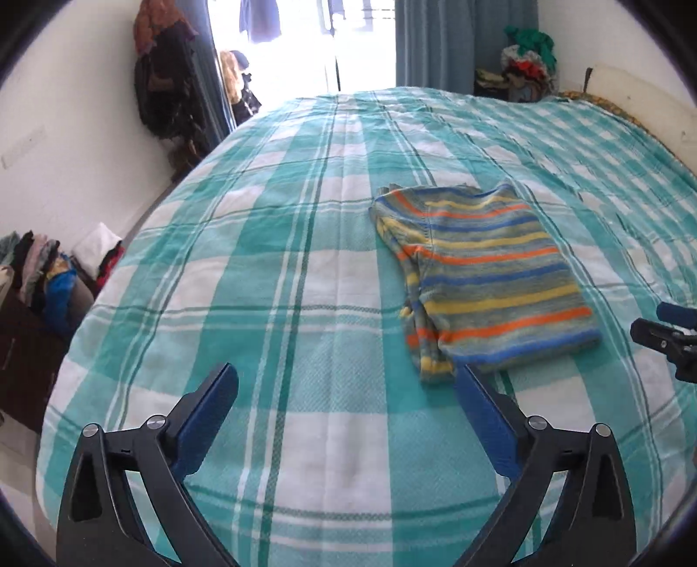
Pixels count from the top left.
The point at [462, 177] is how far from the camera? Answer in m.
The camera is 0.382 m from the point at [462, 177].
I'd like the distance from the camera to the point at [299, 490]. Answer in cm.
Its depth is about 13.6 cm.
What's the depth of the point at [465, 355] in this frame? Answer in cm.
17.8 cm.
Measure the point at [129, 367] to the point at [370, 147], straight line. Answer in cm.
Roughly 54.9 cm in a straight line.
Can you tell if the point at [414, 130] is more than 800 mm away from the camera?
no
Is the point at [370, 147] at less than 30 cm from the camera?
no
